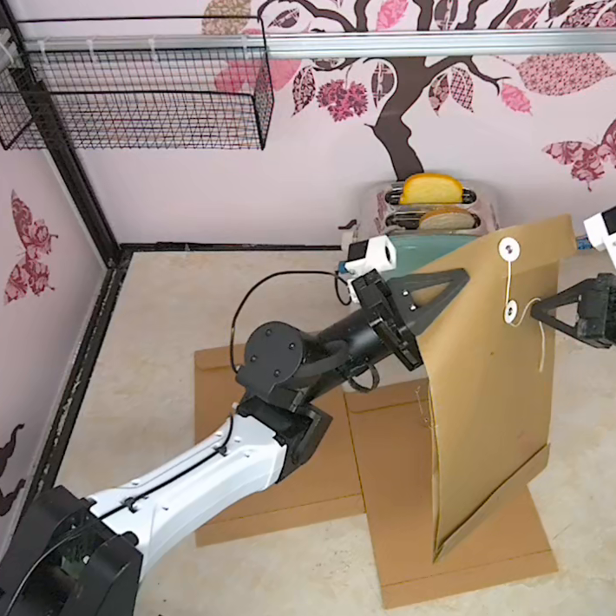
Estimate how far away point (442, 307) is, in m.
0.61
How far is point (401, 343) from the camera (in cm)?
61.4
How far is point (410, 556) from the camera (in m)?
0.86
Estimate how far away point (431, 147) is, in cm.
111.6
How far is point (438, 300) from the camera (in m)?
0.61
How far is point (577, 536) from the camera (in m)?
0.88
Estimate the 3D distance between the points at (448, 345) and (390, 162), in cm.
61.1
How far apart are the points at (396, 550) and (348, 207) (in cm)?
61.8
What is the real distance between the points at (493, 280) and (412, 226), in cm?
41.2
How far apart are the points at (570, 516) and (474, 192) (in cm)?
53.0
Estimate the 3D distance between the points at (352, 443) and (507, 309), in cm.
41.4
